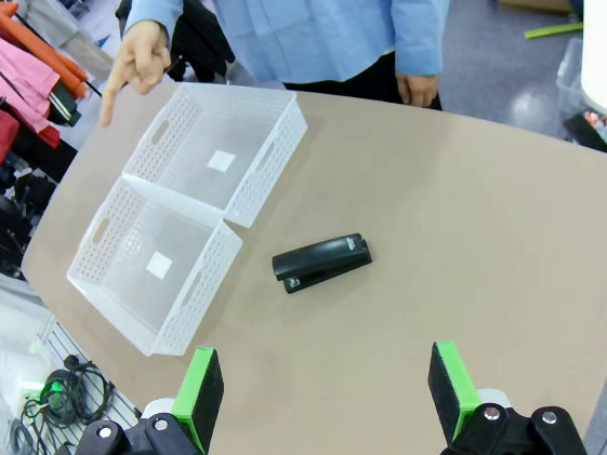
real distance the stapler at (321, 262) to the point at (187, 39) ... 2020 mm
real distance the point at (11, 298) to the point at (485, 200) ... 2328 mm
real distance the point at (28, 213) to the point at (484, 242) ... 3704 mm
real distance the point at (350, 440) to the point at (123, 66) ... 564 mm
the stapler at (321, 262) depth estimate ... 461 mm
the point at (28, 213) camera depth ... 2952 mm
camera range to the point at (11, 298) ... 1758 mm
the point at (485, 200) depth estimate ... 453 mm
